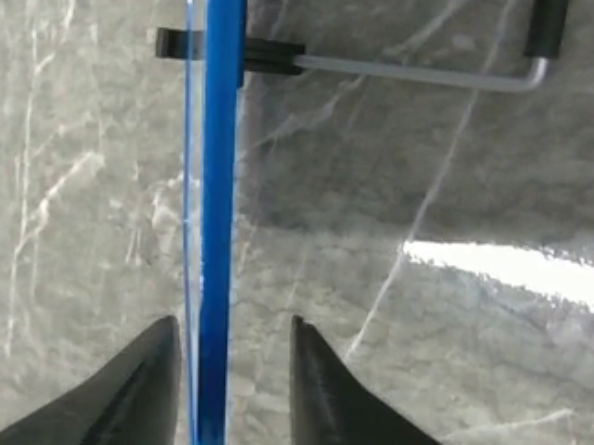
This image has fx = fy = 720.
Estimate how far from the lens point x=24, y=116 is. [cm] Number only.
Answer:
48.5
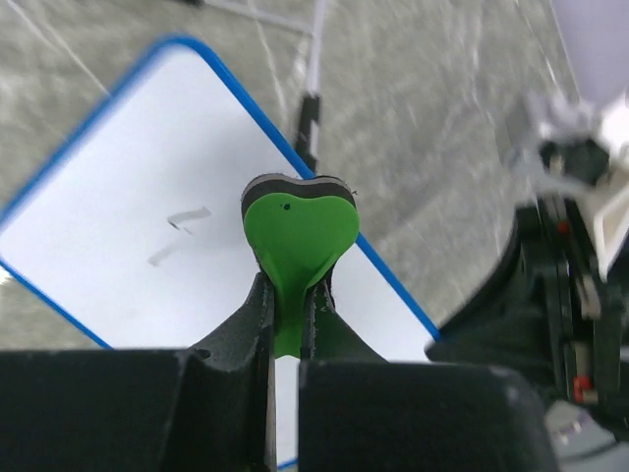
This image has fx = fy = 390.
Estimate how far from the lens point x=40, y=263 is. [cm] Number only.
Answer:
26.5
